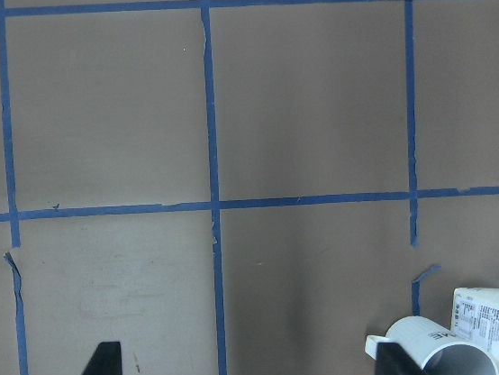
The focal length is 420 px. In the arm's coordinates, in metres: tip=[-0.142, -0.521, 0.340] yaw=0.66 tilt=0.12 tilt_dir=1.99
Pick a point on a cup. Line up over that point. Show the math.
Cup: pixel (459, 367)
Where the gripper would land: (218, 252)
Error right in the picture ≈ 0.268 m
Error up in the picture ≈ -0.132 m
Picture right, in the arm's axes = (cos(yaw), sin(yaw)) = (cos(0.66), sin(0.66)) = (0.790, 0.613)
Picture up, in the arm's axes = (-sin(yaw), cos(yaw)) = (-0.613, 0.790)
Move = error right × picture right + error up × picture up = 0.268 × (0.790, 0.613) + (-0.132) × (-0.613, 0.790) = (0.293, 0.060) m
New position = tip + move = (-0.142, -0.521) + (0.293, 0.060) = (0.151, -0.461) m
Distance to move = √(0.293² + 0.060²) = 0.299 m
Lined up already (within 0.02 m)? 0.299 ≥ 0.02, so no
